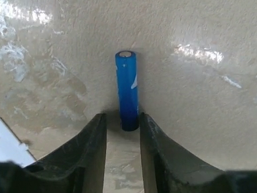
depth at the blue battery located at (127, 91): 13.4 centimeters
